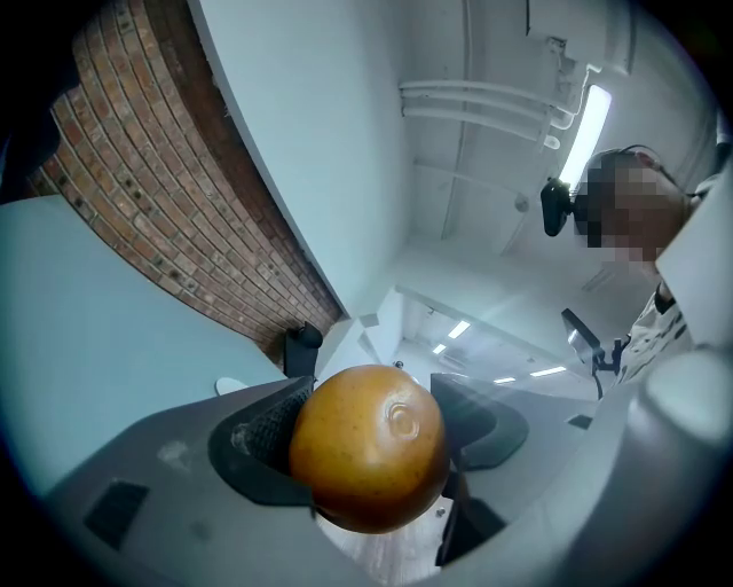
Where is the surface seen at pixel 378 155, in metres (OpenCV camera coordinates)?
(0.071, -1.073, 1.144)

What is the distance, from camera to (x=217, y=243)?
2.101 ft

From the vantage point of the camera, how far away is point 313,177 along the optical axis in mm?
802

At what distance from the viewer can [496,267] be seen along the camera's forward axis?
2040 millimetres

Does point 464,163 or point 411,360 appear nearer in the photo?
point 464,163

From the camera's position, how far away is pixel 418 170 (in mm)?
1746

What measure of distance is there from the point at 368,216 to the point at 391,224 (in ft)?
1.63

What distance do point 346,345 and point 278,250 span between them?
1316 millimetres

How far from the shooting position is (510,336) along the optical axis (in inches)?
65.16

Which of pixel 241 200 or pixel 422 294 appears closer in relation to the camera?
pixel 241 200

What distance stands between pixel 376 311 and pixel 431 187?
1630 mm

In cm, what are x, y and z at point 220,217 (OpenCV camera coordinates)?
(-67.4, -34.3, 60.6)

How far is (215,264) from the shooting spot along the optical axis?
0.67 metres

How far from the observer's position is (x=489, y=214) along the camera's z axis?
5.996ft

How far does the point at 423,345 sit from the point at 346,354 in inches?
163.76

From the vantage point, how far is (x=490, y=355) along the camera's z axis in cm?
399.7

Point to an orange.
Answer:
(369, 447)

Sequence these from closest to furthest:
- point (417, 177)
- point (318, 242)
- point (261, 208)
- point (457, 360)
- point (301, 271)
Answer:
point (261, 208)
point (318, 242)
point (301, 271)
point (417, 177)
point (457, 360)
